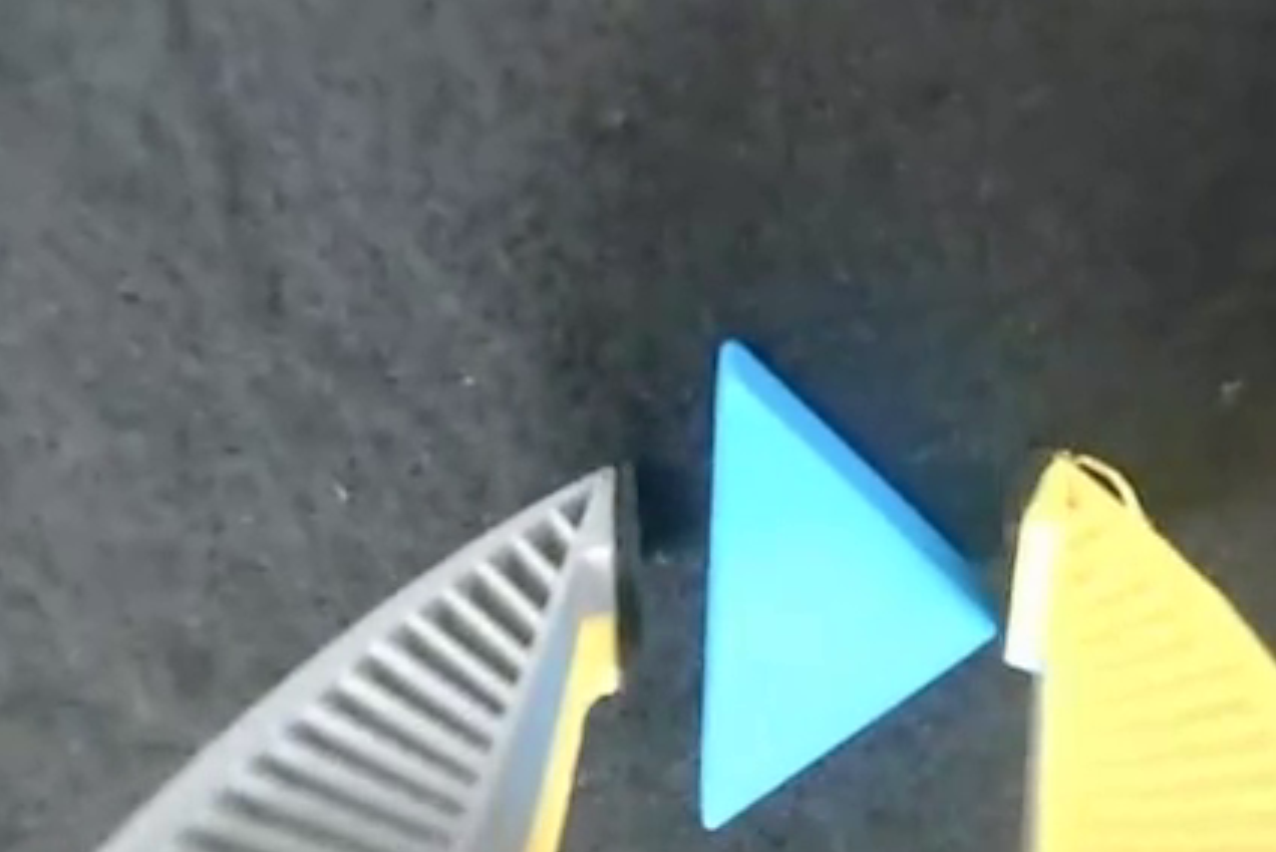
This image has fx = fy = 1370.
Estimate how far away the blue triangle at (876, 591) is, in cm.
11.6
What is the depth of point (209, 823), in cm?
8.3
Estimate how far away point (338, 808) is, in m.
0.085
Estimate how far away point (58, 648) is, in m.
0.117
